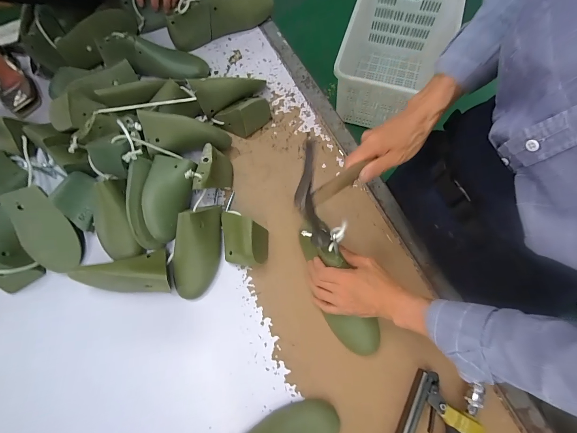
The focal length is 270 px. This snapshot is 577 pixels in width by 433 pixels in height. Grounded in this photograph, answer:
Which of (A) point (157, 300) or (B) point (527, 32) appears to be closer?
(B) point (527, 32)

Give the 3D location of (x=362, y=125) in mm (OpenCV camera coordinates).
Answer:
(388, -478, 1406)

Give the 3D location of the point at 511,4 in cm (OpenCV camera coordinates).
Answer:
(25.4, -24.2, 30.5)

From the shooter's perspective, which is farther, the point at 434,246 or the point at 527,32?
the point at 434,246

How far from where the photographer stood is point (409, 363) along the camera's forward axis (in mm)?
439

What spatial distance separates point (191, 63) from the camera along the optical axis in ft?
2.069

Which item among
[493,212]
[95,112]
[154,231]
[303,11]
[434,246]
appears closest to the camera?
[493,212]

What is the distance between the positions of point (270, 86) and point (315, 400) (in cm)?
63.5

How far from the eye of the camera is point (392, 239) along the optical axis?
506 millimetres

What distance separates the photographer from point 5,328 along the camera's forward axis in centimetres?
47.2

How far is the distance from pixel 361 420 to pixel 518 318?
0.288 metres

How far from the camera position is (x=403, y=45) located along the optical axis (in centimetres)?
150.3

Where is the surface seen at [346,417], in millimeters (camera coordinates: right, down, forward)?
(91, 317, 423)

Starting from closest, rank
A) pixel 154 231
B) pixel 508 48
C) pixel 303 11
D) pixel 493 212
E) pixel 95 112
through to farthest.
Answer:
pixel 508 48 → pixel 493 212 → pixel 154 231 → pixel 95 112 → pixel 303 11

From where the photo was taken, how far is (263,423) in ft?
1.346

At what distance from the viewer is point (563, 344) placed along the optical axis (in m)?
0.236

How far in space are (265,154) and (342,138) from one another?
16.7 centimetres

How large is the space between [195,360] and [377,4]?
1.720 meters

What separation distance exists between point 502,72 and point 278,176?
0.370 m

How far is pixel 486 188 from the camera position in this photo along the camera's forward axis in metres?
0.314

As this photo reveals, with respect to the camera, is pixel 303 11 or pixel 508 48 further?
pixel 303 11

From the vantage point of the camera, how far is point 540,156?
22.0 centimetres

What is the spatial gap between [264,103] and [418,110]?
31.0 cm
